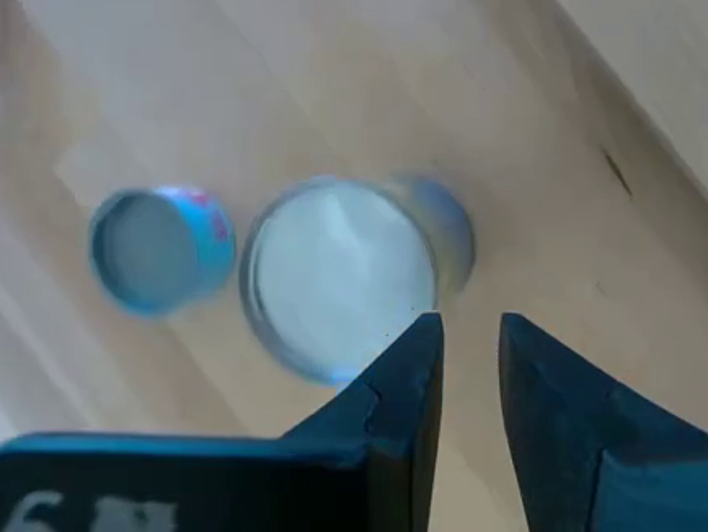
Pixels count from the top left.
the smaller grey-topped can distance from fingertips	22 centimeters.
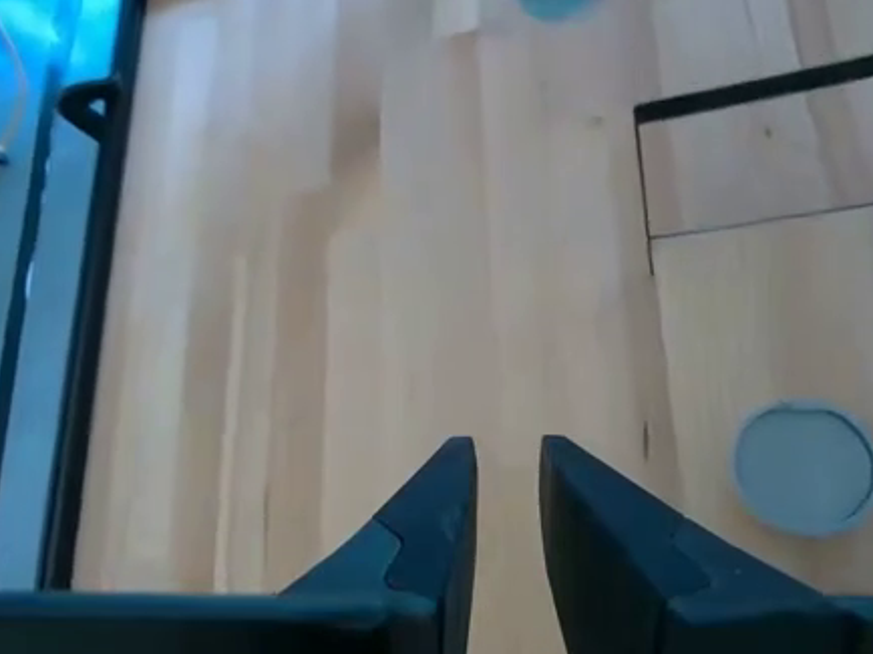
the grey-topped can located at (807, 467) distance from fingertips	26 centimeters.
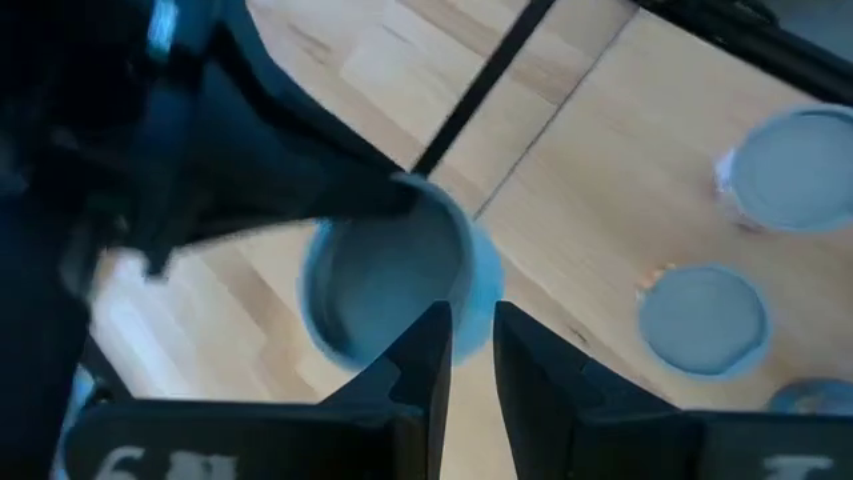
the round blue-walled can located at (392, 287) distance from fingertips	4 centimeters.
